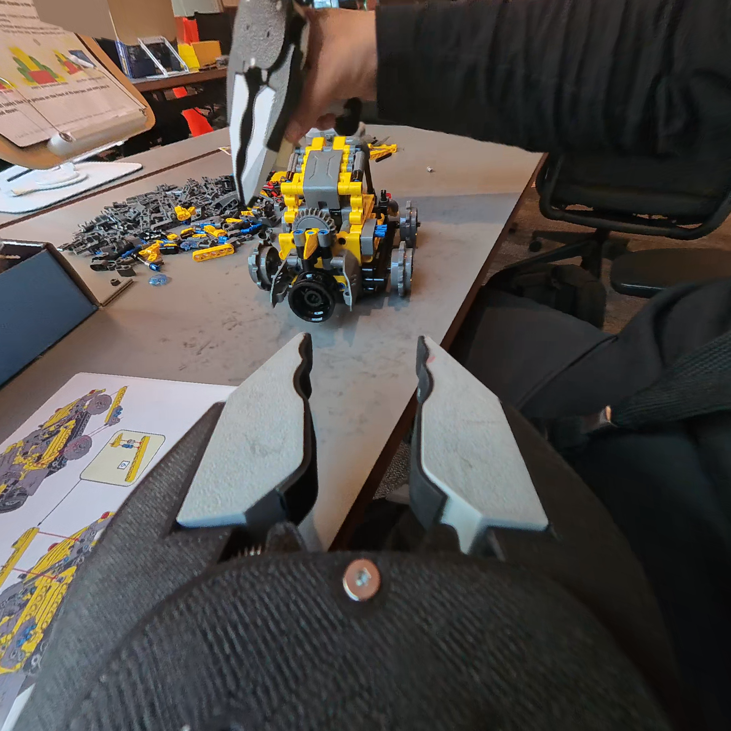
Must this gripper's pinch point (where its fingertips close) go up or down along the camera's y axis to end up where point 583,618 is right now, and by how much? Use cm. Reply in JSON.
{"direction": "down", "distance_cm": 5.4}

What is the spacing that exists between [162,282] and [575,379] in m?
0.353

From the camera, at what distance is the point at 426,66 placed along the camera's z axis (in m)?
0.265

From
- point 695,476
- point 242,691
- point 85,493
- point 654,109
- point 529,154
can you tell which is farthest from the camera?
point 529,154

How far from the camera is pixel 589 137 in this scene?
0.276 metres

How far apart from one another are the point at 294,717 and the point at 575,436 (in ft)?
0.627

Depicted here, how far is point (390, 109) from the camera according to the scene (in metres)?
0.296

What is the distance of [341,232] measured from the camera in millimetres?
208

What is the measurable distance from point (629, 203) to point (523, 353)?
1019 mm

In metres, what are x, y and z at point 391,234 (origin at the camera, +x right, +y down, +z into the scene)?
(0.023, -0.118, 0.276)

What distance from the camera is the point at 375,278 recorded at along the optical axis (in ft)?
0.751

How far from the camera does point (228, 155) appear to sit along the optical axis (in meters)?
0.588

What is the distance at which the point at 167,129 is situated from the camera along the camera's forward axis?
6.633ft

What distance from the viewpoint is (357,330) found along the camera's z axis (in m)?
0.224

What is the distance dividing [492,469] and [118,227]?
470 mm

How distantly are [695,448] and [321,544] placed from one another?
0.166 meters

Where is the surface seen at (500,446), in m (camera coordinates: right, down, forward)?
(0.034, 0.021, 0.078)

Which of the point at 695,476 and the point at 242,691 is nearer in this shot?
the point at 242,691

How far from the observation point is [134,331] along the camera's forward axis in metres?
0.238

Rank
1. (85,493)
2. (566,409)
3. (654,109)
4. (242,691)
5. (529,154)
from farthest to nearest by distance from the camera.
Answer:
(529,154)
(654,109)
(566,409)
(85,493)
(242,691)

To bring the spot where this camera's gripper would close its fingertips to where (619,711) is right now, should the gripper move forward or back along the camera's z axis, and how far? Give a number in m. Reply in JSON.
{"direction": "back", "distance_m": 0.114}

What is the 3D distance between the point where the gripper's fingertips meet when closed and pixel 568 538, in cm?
11.2

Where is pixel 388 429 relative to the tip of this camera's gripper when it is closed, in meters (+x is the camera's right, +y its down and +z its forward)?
(0.013, 0.050, 0.015)

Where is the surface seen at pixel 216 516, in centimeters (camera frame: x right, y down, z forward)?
(-3.0, 3.1, 6.3)

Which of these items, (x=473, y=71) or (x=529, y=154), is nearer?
(x=473, y=71)

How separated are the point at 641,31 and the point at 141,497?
40.5cm

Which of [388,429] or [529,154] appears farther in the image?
[529,154]
